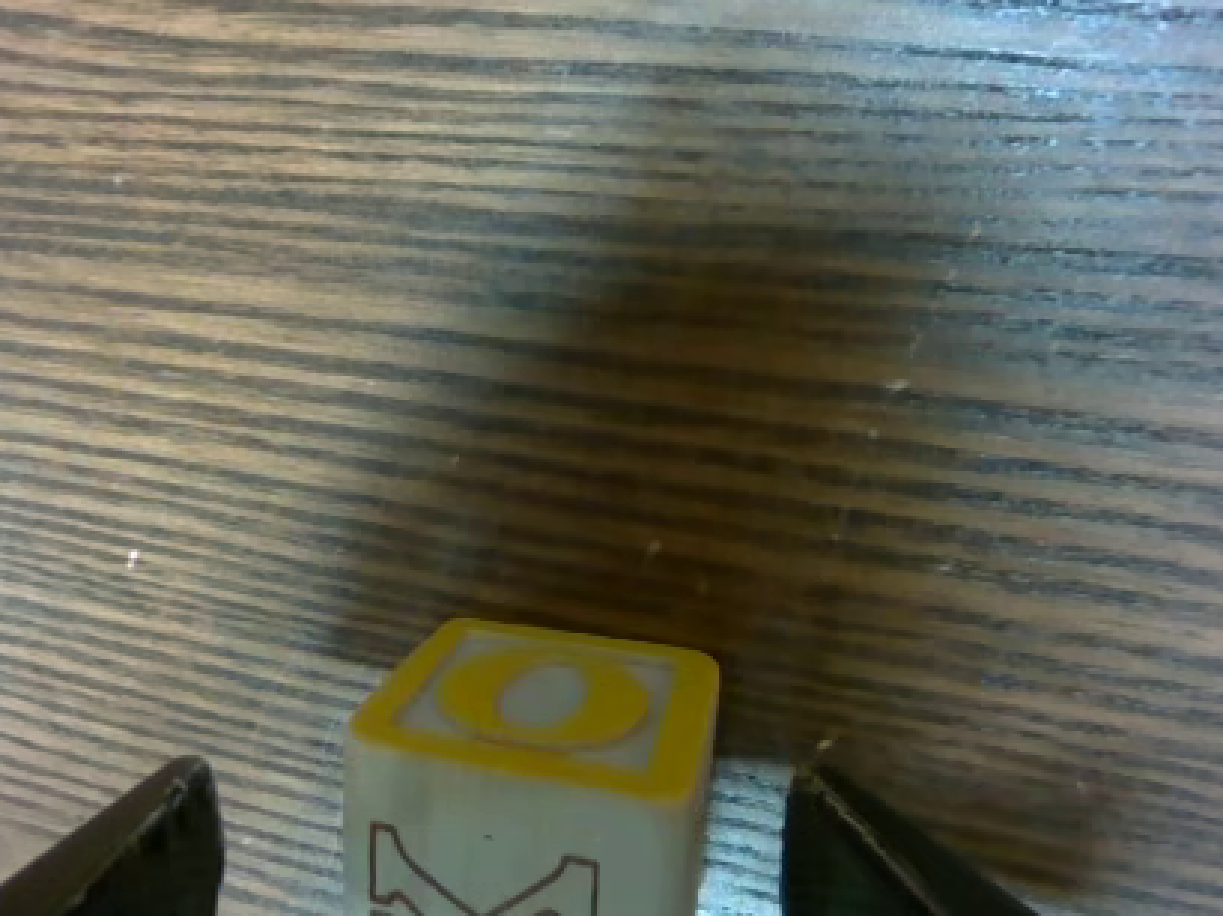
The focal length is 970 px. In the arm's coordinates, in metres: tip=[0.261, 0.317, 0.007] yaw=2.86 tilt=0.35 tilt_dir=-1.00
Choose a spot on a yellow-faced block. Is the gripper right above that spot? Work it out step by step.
Yellow-faced block: at (526, 744)
Where the gripper would land: (492, 817)
Offset right in the image ≈ 0.006 m
Offset up in the image ≈ 0.013 m
Image right, in the arm's axes = (cos(yaw), sin(yaw)) = (cos(2.86), sin(2.86)) = (-0.961, 0.278)
Image up, in the arm's axes = (-sin(yaw), cos(yaw)) = (-0.278, -0.961)
Move = offset right × image right + offset up × image up = 0.006 × (-0.961, 0.278) + 0.013 × (-0.278, -0.961) = (-0.009, -0.011) m
New position = tip + move = (0.261, 0.317) + (-0.009, -0.011) = (0.252, 0.306) m
Distance to move = √((-0.009)² + (-0.011)²) = 0.014 m
Lined up (within 0.02 m)? 0.014 < 0.02, so yes
